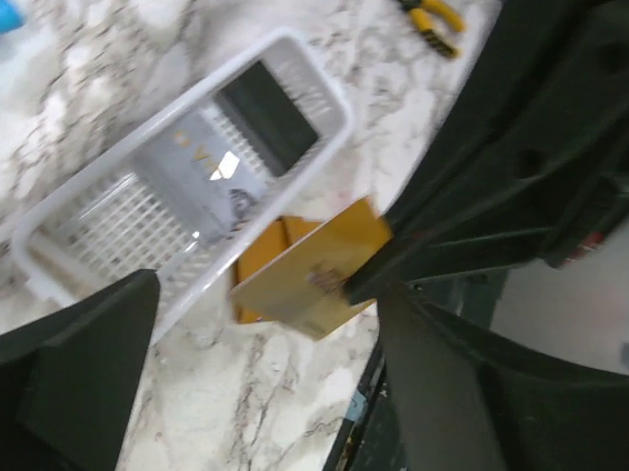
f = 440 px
the white basket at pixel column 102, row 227 distance from fingertips ... 19.0 centimetres
the gold card left/right from fingers ... right by 1.2 centimetres
viewer distance to the gold card ... 15.1 centimetres
